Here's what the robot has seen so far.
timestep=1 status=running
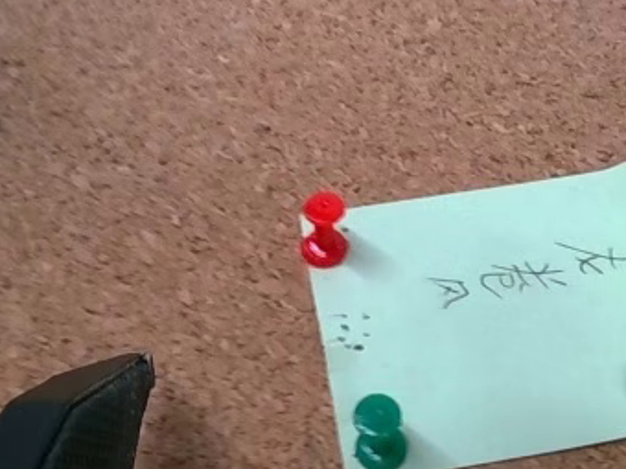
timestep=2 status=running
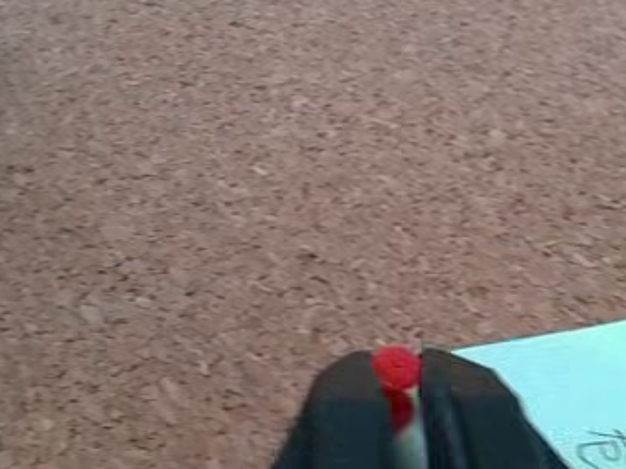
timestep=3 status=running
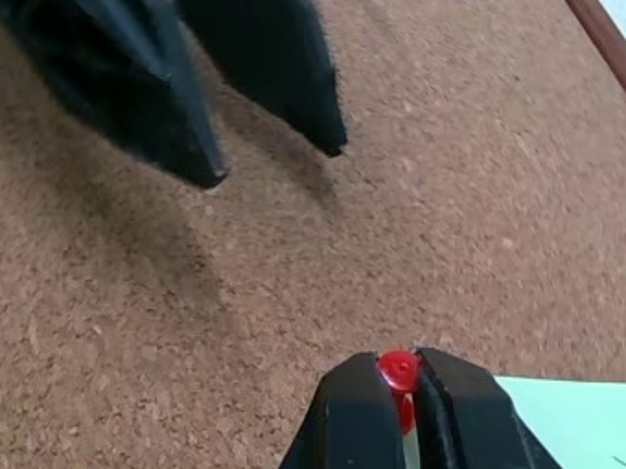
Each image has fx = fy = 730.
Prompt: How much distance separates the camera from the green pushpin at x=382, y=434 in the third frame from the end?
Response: From the lens, the green pushpin at x=382, y=434 in the third frame from the end is about 3.9 inches away.

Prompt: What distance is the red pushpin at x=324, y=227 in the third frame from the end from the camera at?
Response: Looking through the camera, the red pushpin at x=324, y=227 in the third frame from the end is about 4.8 inches away.

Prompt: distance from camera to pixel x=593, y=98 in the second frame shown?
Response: Pixel x=593, y=98 in the second frame shown appears at a camera distance of 5.9 inches.

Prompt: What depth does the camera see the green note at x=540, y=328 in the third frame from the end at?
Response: The distance between the lens and the green note at x=540, y=328 in the third frame from the end is 4.6 inches.

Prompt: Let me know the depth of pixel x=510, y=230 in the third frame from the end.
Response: The depth of pixel x=510, y=230 in the third frame from the end is 5.1 inches.

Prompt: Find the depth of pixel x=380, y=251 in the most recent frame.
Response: Pixel x=380, y=251 in the most recent frame sits 7.4 inches from the camera.

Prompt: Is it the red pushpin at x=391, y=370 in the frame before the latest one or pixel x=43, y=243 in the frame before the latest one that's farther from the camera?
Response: Between the red pushpin at x=391, y=370 in the frame before the latest one and pixel x=43, y=243 in the frame before the latest one, the greater distance from the camera belongs to pixel x=43, y=243 in the frame before the latest one.

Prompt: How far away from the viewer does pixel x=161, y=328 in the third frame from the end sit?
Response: In camera coordinates, pixel x=161, y=328 in the third frame from the end has a depth of 4.7 inches.

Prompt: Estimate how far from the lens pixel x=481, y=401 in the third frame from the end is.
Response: By my estimate, pixel x=481, y=401 in the third frame from the end is 4.3 inches from the camera.

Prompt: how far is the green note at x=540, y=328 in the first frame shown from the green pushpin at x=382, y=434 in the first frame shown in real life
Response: Going straight from the green pushpin at x=382, y=434 in the first frame shown to the green note at x=540, y=328 in the first frame shown covers 1.4 inches.

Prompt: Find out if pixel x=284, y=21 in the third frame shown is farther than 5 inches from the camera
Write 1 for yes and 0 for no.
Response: 1

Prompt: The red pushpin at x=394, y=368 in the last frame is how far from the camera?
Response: The estimated depth of the red pushpin at x=394, y=368 in the last frame from the camera is 3.5 inches.

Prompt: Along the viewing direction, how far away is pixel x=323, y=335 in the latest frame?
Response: By my estimate, pixel x=323, y=335 in the latest frame is 6.5 inches from the camera.

